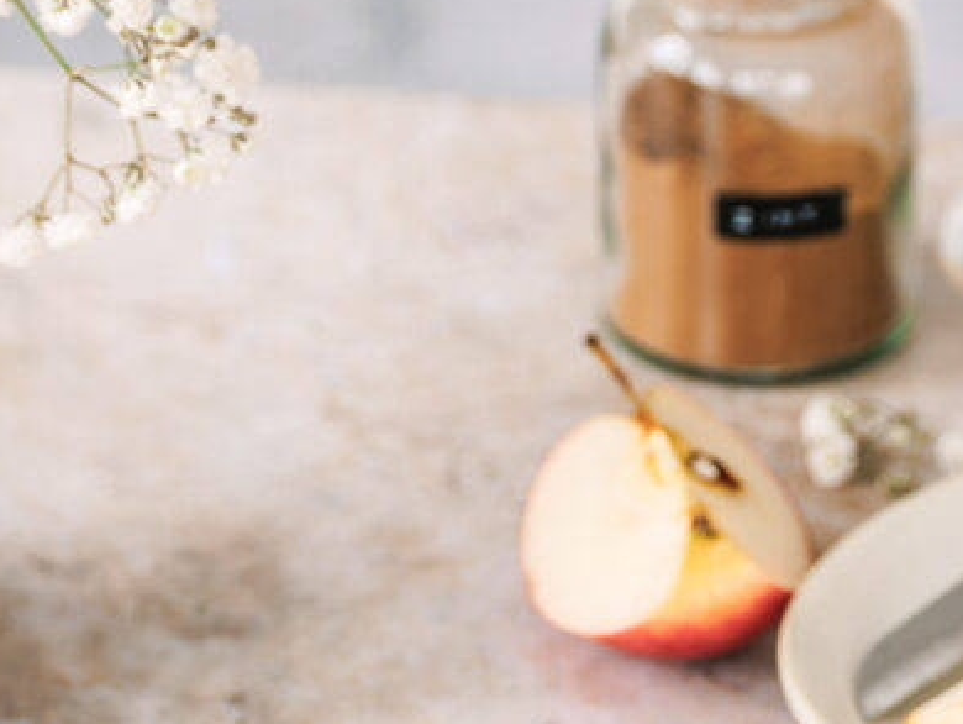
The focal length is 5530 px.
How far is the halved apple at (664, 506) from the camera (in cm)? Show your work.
Edge pixels: (518, 539), (808, 539)
True span ~ 6.1 cm
Apparent span = 808 - 518 = 290 px
Distance from the camera = focal length * true span / apparent span = 5530 * 6.1 / 290 = 116.3 cm
